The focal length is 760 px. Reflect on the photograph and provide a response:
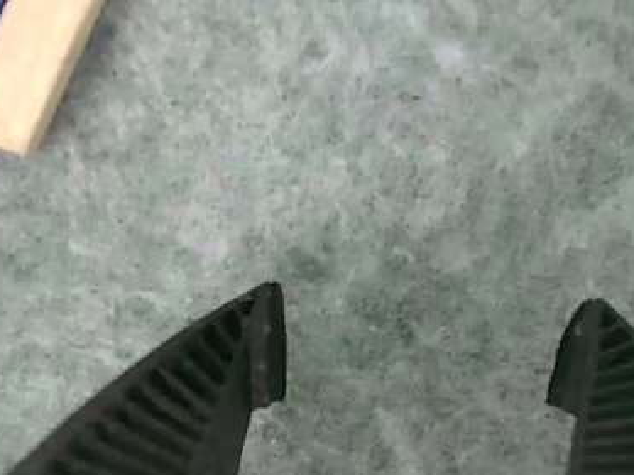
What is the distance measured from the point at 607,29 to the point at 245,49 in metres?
0.061

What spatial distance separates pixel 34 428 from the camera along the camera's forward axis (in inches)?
5.14

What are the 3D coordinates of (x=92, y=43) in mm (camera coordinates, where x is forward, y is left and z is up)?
(119, 35, 30)

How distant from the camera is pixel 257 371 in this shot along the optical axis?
0.115 m

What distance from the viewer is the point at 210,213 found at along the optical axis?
126mm

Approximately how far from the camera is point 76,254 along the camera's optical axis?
125 mm

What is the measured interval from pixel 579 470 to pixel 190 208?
7.1 cm

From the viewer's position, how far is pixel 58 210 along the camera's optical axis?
12.4cm

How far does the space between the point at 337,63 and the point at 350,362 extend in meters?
0.051

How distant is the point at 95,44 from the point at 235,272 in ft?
0.141

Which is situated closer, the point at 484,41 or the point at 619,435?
the point at 619,435

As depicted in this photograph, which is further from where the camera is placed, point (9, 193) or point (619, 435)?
point (9, 193)

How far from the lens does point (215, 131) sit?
12.4 cm

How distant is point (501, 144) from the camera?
12.9cm

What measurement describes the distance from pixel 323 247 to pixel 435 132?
0.089ft

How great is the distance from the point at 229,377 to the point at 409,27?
0.205 feet

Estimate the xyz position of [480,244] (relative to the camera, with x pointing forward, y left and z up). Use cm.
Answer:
(13.2, -2.9, -0.1)

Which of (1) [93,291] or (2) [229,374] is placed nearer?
(2) [229,374]

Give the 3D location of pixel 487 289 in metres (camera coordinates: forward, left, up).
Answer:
(0.134, -0.030, -0.009)

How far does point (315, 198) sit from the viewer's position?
0.127m

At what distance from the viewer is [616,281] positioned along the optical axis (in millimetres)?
136
